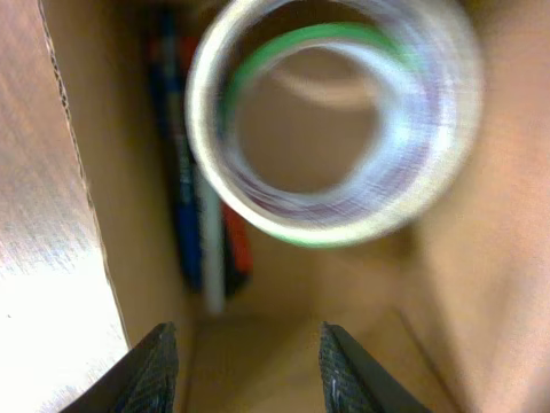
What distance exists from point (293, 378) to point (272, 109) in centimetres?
14.8

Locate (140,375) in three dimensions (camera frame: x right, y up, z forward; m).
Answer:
(-0.024, -0.030, 0.065)

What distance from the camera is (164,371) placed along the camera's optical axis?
8.2cm

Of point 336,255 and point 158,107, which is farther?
point 336,255

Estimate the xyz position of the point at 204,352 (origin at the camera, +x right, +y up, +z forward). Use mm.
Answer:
(-44, -90, 227)

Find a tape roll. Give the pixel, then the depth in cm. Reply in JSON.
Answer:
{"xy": [332, 121], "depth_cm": 20.0}

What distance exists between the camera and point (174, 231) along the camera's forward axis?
0.683 ft

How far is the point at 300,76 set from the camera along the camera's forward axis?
0.190 m

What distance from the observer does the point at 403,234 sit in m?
0.227

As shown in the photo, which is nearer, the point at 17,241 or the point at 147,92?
the point at 147,92

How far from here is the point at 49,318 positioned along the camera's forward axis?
23.2 centimetres

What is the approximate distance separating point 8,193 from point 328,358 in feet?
0.663

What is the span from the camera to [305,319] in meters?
0.244

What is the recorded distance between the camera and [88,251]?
0.710ft

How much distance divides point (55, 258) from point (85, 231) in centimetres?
2.8

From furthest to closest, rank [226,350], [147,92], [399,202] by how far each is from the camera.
1. [226,350]
2. [147,92]
3. [399,202]

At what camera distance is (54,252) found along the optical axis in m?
0.215

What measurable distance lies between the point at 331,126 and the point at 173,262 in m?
0.113
